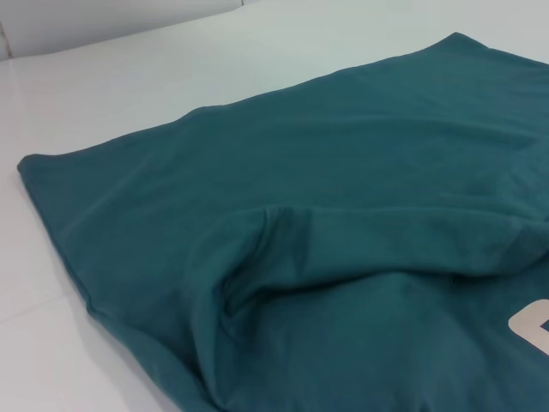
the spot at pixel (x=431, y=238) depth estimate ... 32.7cm
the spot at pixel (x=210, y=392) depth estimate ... 24.7cm
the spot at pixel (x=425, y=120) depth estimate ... 48.1cm
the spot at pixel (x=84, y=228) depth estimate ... 38.3cm
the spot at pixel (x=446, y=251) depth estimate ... 31.8cm
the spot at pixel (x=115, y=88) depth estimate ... 63.5cm
